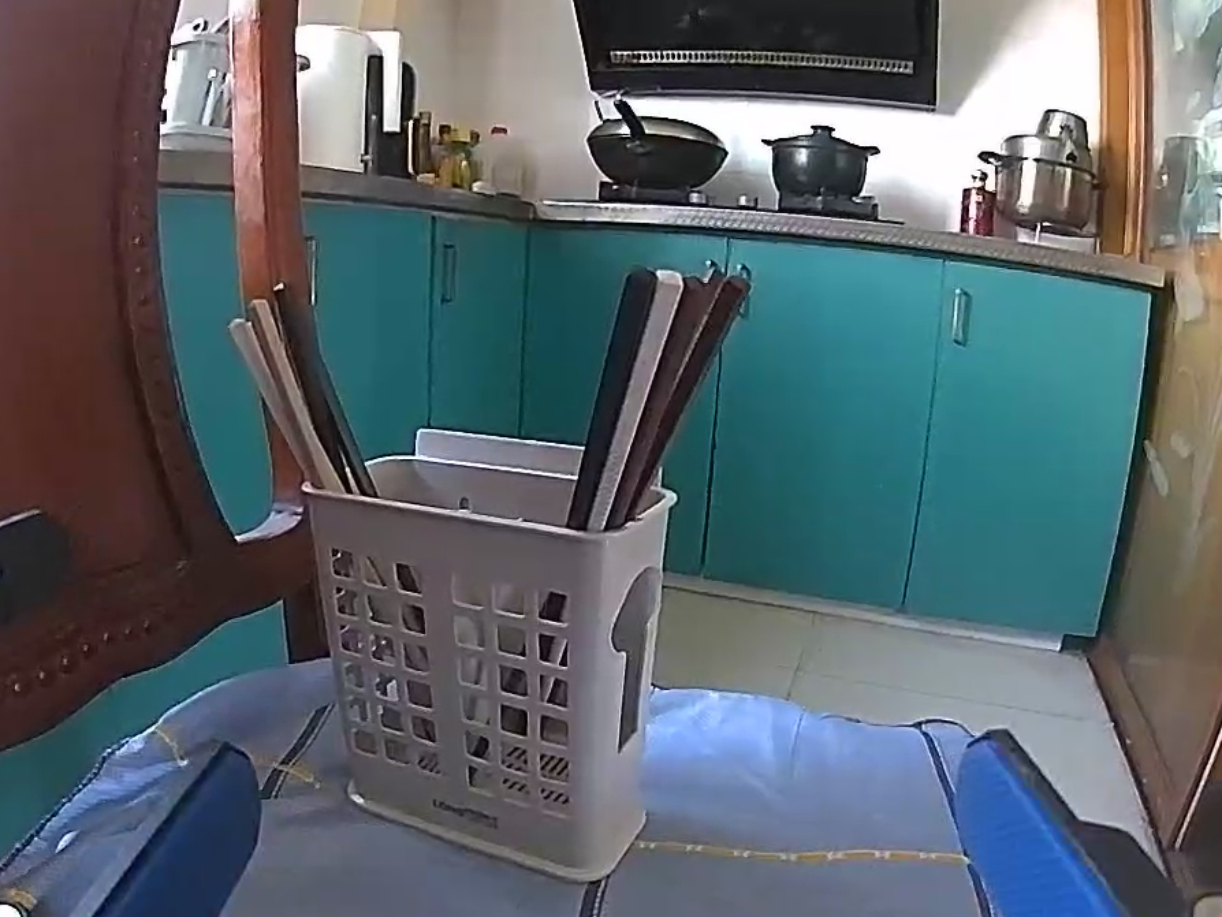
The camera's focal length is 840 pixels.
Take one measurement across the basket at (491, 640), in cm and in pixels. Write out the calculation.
Actual size: about 18.0 cm
Edge pixels: (458, 842), (494, 438)
Size in the image = sqrt((494 - 458)^2 + (842 - 438)^2) = 406 px
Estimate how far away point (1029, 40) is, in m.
1.627
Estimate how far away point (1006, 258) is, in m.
1.370
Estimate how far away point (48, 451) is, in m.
0.327
